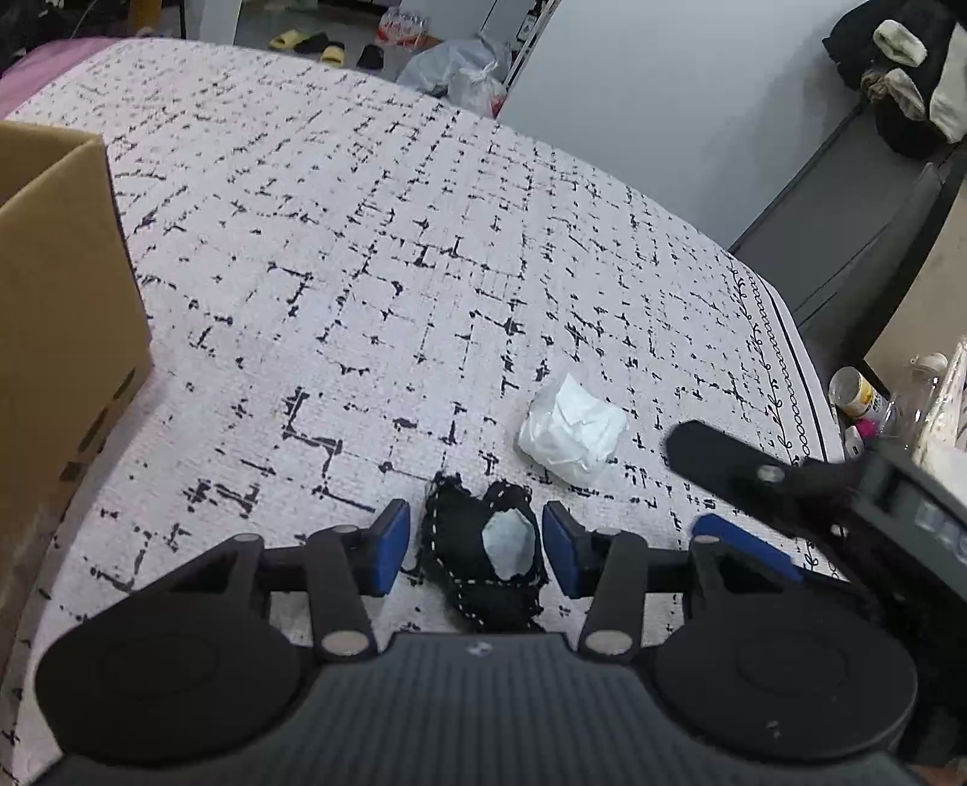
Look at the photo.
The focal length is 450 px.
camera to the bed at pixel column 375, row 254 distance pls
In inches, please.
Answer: 9.2 inches
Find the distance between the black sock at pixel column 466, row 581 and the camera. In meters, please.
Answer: 0.144 meters
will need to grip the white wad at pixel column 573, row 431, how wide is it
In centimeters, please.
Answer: 4.3 centimeters
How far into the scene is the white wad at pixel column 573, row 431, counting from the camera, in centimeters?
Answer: 18.9 centimeters
